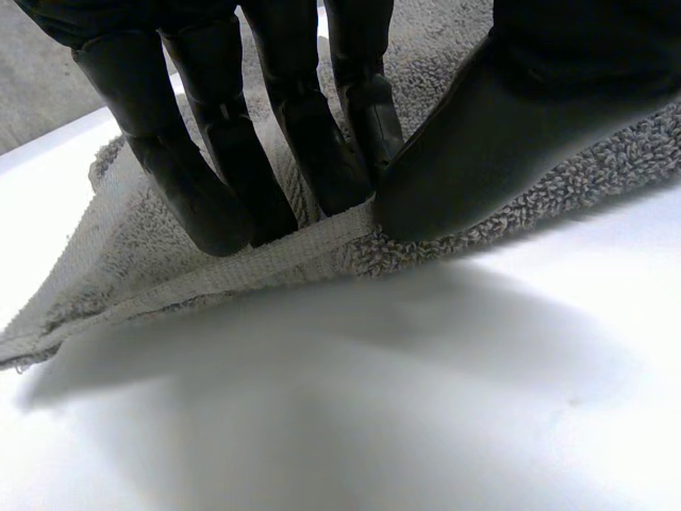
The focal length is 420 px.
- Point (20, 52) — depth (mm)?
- about 529 millimetres
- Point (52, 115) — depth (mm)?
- about 565 millimetres
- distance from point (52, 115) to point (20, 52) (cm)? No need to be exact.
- about 8 centimetres
